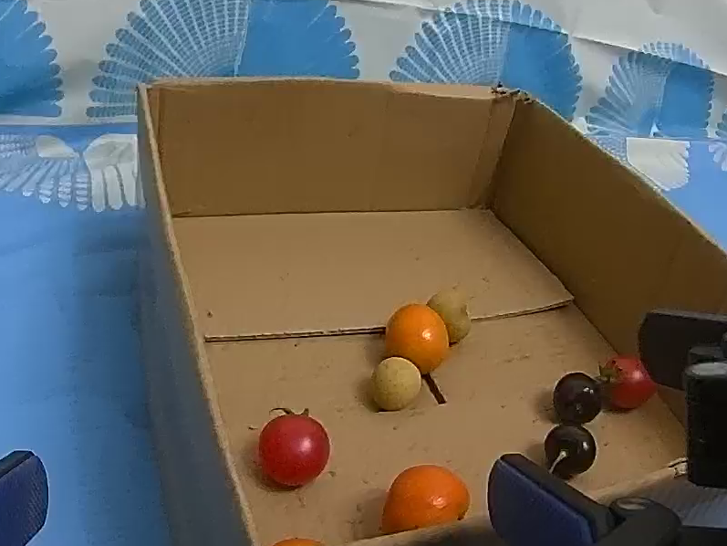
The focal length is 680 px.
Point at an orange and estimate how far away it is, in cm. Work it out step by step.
Location: (425, 494)
Opposite edges: (384, 503), (466, 488)
Size in the image = √((466 − 384)² + (503 − 488)²) = 83 px
Real size ≈ 3.5 cm
Depth = focal length × real size / size in the image = 680 × 3.5 / 83 = 28.7 cm
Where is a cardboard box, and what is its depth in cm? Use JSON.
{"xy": [308, 210], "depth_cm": 49.9}
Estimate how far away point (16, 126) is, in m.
0.599
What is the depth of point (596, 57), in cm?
74.8
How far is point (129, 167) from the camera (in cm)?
55.8
